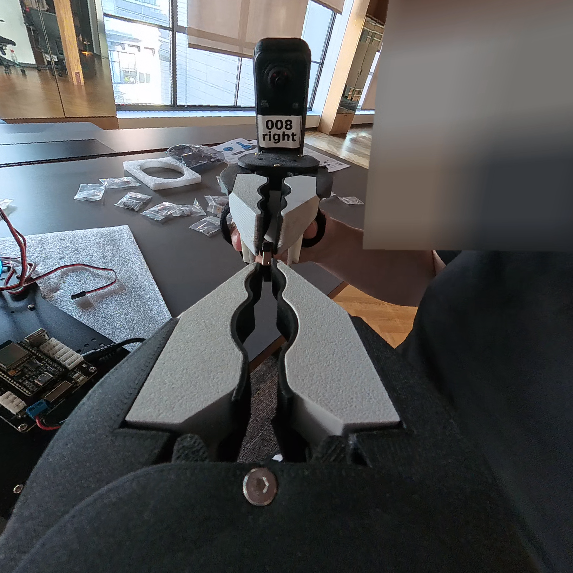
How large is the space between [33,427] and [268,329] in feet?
0.756

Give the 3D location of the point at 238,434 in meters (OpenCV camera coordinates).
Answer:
(-0.041, 0.119, 0.224)

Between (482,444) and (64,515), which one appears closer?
(64,515)

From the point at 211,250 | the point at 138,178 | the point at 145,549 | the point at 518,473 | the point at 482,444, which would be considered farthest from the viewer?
the point at 138,178

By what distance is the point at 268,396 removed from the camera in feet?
4.497

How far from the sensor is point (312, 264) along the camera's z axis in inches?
19.42

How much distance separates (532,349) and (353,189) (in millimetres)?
680

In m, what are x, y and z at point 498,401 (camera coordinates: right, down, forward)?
(0.150, 0.083, 0.213)

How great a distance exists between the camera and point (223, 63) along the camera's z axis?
4134mm

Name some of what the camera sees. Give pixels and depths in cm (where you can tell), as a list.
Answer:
- round cut-out [162, 171]
- circuit board [26, 379]: 19.7 cm
- dark desk [41, 186]: 46.0 cm
- grey foam sheet [94, 259]: 35.7 cm

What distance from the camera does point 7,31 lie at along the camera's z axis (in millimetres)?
2153

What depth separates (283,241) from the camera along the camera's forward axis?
6.43 inches

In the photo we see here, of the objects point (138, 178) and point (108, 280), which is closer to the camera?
point (108, 280)

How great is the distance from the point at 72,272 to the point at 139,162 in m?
0.368

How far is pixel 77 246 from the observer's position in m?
0.369

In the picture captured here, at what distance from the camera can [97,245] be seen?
379 mm

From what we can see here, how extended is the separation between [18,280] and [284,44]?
352 millimetres

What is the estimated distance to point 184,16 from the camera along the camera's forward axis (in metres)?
3.361
